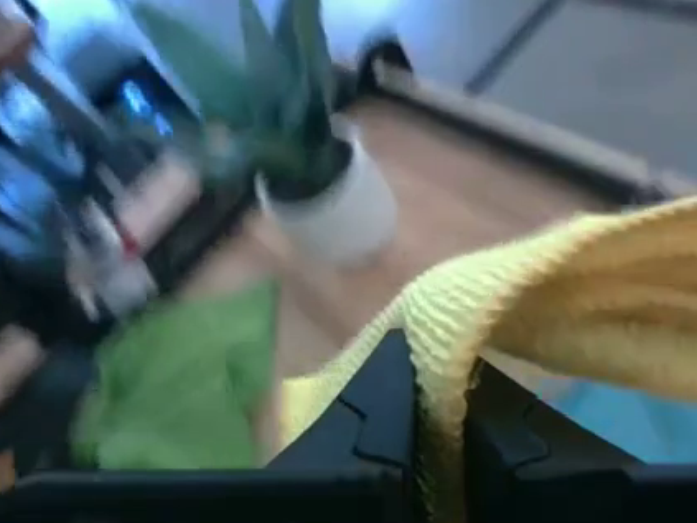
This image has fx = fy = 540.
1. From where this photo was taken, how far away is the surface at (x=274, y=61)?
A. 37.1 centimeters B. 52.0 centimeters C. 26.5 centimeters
A
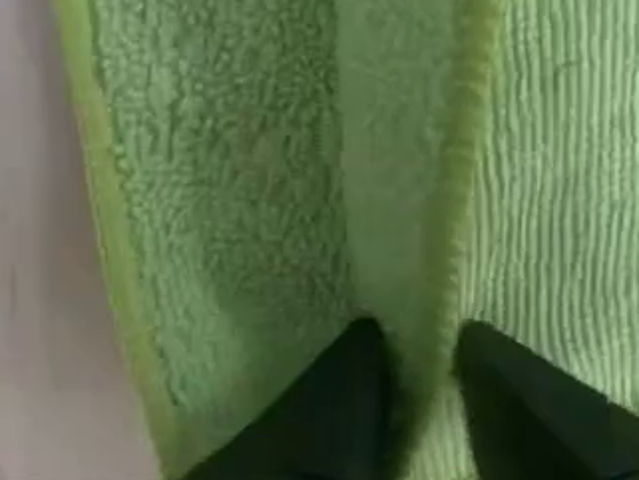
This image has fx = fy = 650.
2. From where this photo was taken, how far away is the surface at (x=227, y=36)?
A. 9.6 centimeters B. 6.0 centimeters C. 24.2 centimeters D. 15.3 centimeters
A
